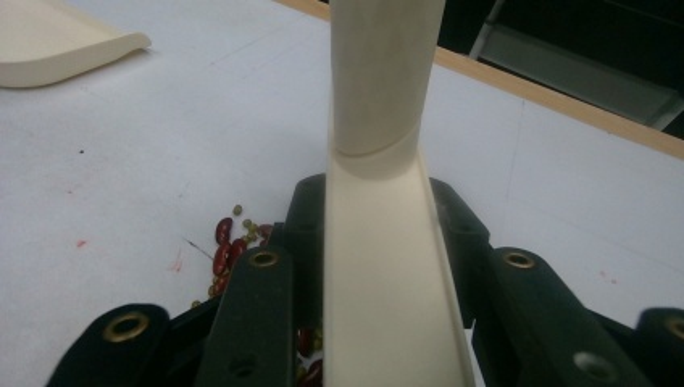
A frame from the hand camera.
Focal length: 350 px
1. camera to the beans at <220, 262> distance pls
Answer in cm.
About 15.9 centimeters from the camera.
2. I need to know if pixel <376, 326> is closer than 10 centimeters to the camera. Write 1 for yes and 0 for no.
1
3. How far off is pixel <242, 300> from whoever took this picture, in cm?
That's 6.0 centimeters.
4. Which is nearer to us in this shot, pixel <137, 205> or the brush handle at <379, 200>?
the brush handle at <379, 200>
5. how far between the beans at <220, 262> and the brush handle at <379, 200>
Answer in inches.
Somewhere around 3.9 inches.
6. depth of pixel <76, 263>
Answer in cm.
The camera is 14.8 centimeters from pixel <76, 263>.
